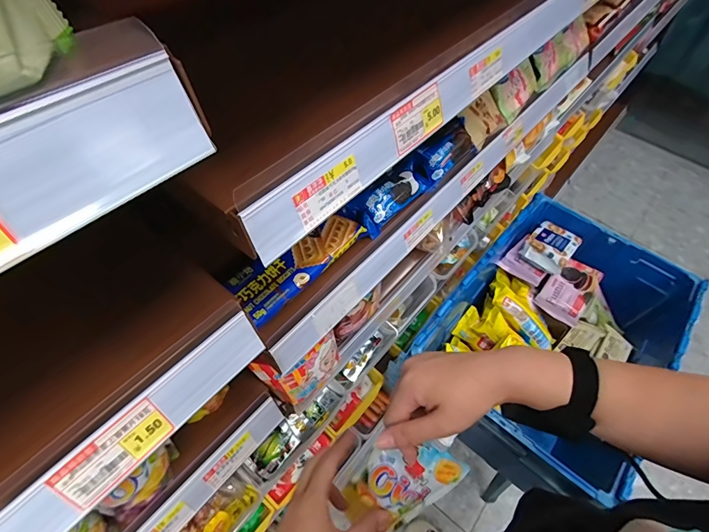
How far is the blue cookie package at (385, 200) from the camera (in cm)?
52.8
